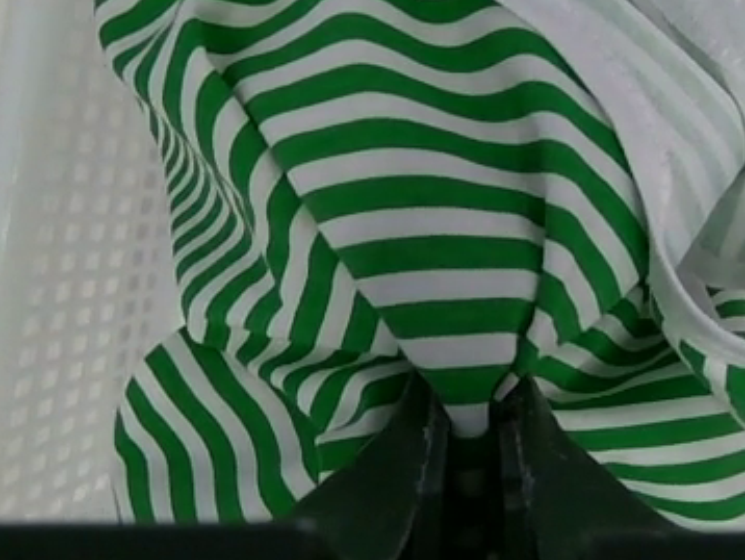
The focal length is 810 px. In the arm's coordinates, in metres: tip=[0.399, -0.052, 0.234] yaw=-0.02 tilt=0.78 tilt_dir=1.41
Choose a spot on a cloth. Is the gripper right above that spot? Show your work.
Cloth: pixel (475, 148)
Where the gripper would land: (483, 377)
Offset right in the picture ~ -0.002 m
Offset up in the picture ~ 0.041 m
Picture right, in the arm's axes = (cos(yaw), sin(yaw)) = (cos(-0.02), sin(-0.02)) = (1.000, -0.020)
Picture up, in the arm's axes = (-sin(yaw), cos(yaw)) = (0.020, 1.000)
Move = offset right * picture right + offset up * picture up = -0.002 * (1.000, -0.020) + 0.041 * (0.020, 1.000) = (-0.001, 0.041) m
Goal = tip + move = (0.399, -0.052) + (-0.001, 0.041) = (0.398, -0.011) m
Length of the move = sqrt((-0.001)**2 + 0.041**2) = 0.041 m
Lined up (within 0.02 m)? 0.041 >= 0.02, so no
